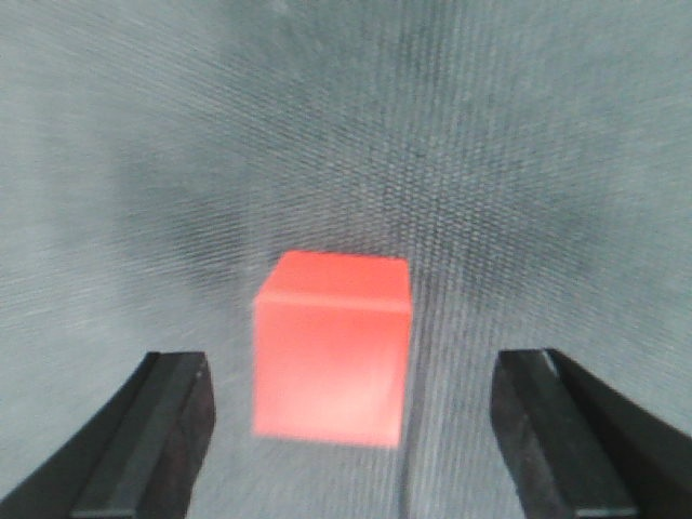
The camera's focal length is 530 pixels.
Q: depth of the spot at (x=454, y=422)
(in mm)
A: approximately 149 millimeters
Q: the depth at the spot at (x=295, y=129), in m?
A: approximately 0.131 meters
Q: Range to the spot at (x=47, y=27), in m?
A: approximately 0.129 meters
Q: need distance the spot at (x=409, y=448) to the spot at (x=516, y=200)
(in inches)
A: approximately 3.0 inches
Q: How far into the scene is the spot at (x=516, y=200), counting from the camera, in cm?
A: approximately 13.1 centimeters
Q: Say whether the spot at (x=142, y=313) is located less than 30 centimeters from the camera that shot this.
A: yes
